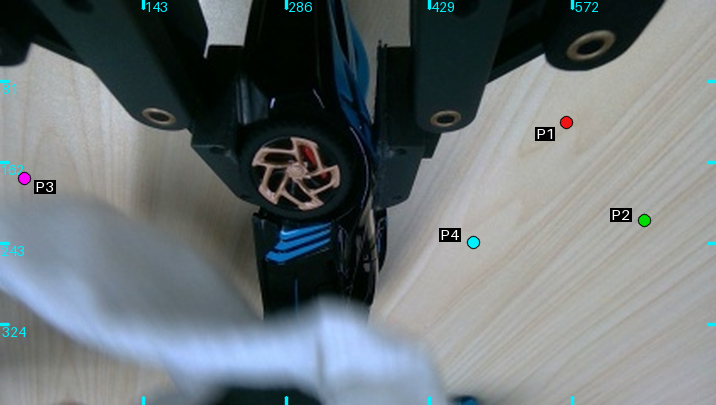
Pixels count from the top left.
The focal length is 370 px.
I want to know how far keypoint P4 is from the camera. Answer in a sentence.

Keypoint P4 lies at roughly 17.4 centimetres from the camera.

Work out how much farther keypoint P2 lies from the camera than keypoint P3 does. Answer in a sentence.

Along the optical axis, keypoint P2 is offset behind keypoint P3 by 3.2 centimetres.

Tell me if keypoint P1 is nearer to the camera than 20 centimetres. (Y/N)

Y

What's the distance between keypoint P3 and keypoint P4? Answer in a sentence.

The Euclidean distance from keypoint P3 to keypoint P4 measures 18.9 centimetres.

